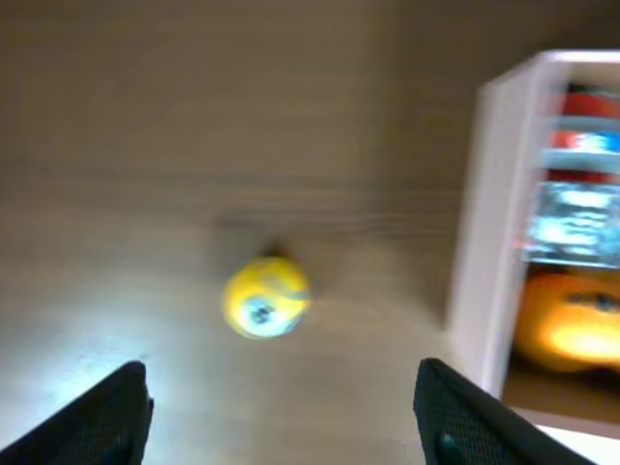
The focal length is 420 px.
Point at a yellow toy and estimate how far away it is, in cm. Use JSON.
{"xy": [266, 289], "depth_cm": 29.0}
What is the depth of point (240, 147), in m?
0.33
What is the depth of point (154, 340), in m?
0.38
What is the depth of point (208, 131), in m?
0.33
